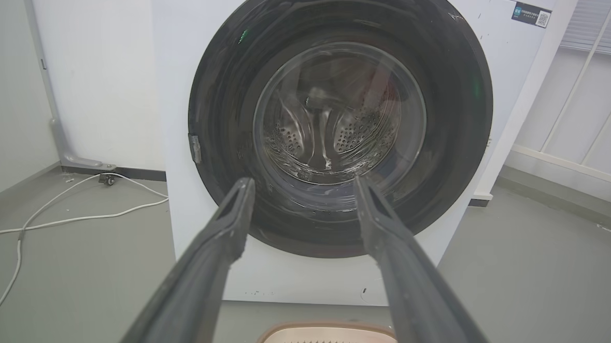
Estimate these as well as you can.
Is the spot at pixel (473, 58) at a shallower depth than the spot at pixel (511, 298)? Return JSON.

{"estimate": true}

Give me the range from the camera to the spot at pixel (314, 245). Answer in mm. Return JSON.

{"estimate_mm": 511}

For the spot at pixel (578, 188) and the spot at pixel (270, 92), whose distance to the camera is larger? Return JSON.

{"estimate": "spot at pixel (578, 188)"}

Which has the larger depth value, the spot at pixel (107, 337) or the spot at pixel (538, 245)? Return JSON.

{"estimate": "spot at pixel (538, 245)"}

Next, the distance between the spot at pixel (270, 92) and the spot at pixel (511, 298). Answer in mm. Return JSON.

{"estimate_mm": 961}

